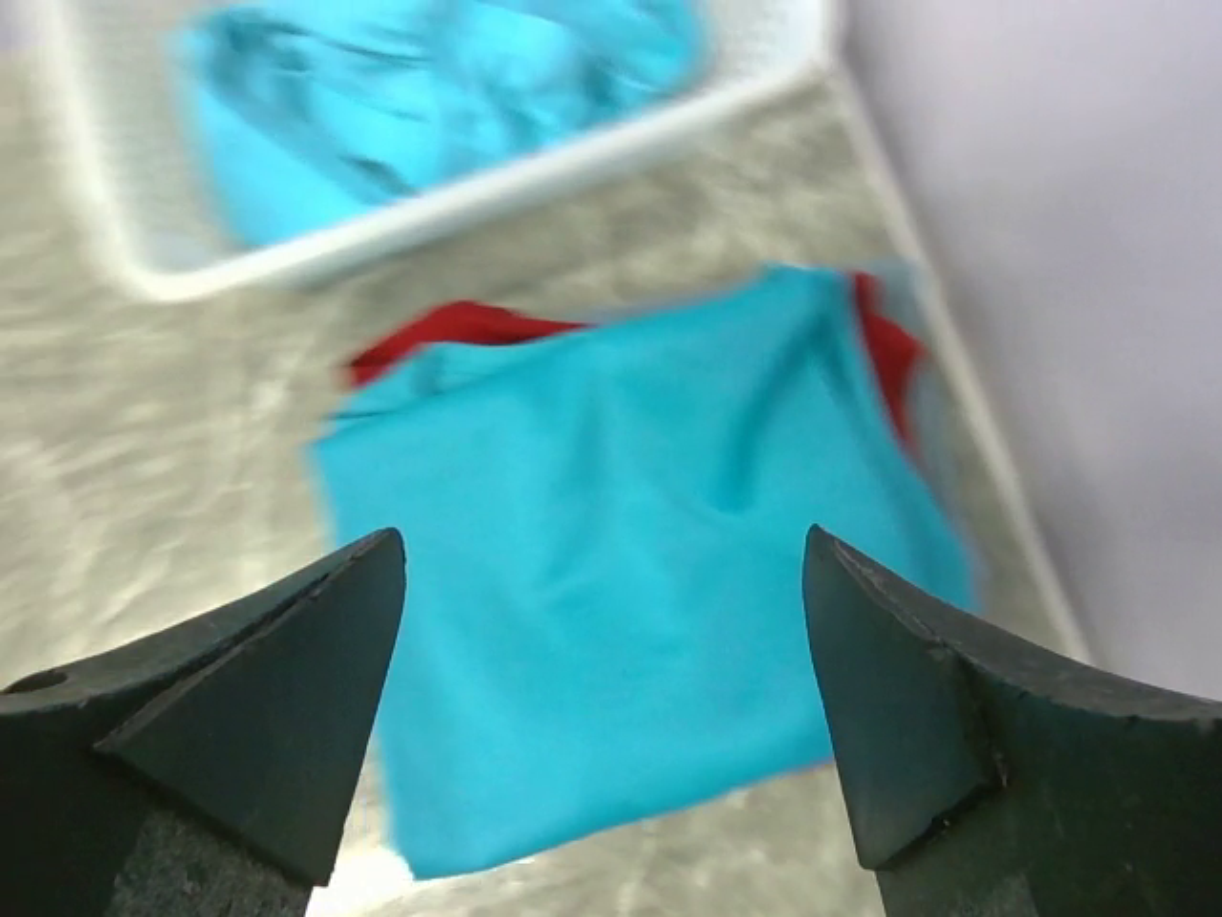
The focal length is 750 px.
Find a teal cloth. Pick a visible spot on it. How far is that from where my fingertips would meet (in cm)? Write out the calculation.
Where the fingertips would meet: pixel (599, 548), depth ≈ 14.9 cm
Teal cloth: pixel (604, 495), depth ≈ 30.8 cm
Ahead = object depth - fingertip depth = 30.8 - 14.9 = 15.9 cm
Right of the fingertips ≈ -0.4 cm
Down from the fingertips ≈ -0.2 cm
Distance = √(ahead² + right² + down²) = √(15.9² + (-0.4)² + (-0.2)²) = 15.9 cm
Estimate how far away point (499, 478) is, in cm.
31.5
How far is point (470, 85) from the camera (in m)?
0.39
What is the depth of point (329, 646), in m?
0.11
